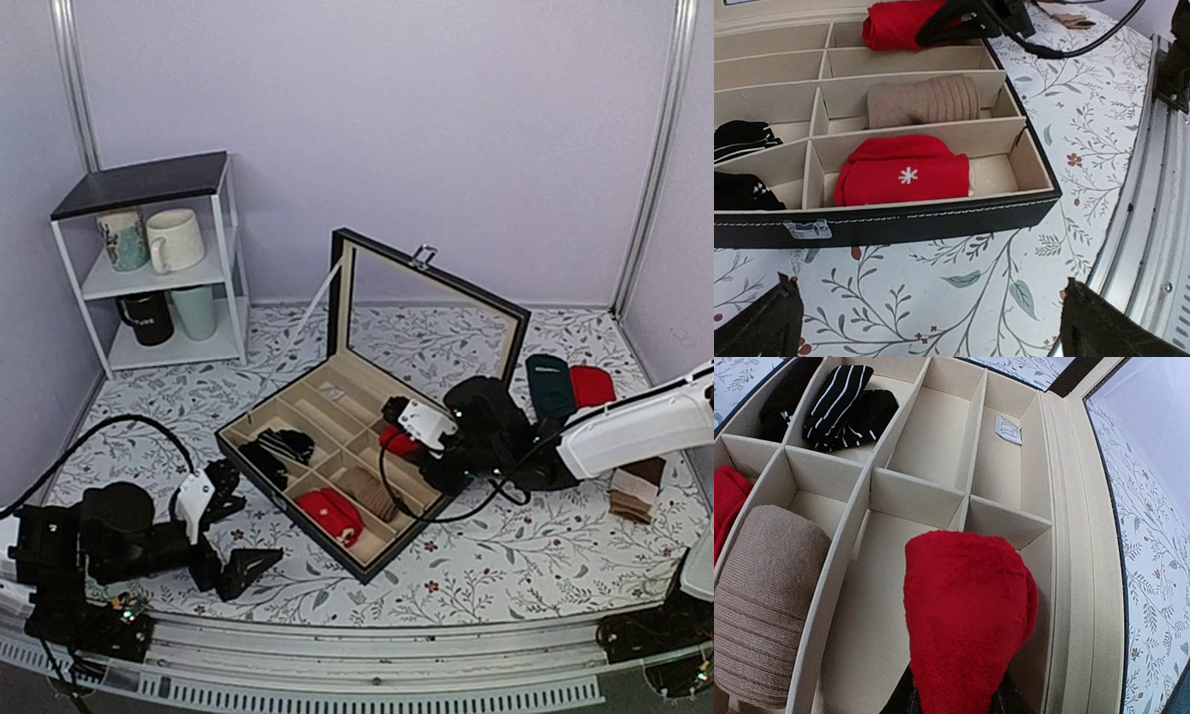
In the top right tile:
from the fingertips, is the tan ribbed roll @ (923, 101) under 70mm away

Nope

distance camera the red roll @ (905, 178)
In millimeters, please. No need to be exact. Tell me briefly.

Approximately 196mm.

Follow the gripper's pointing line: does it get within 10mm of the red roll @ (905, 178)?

Nope

